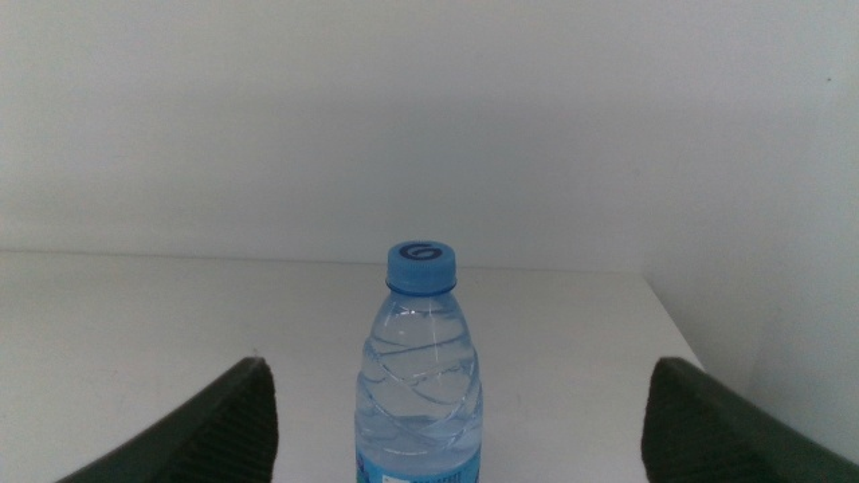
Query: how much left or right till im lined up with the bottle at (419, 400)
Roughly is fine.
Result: 1 cm left
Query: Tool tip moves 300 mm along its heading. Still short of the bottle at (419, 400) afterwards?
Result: No
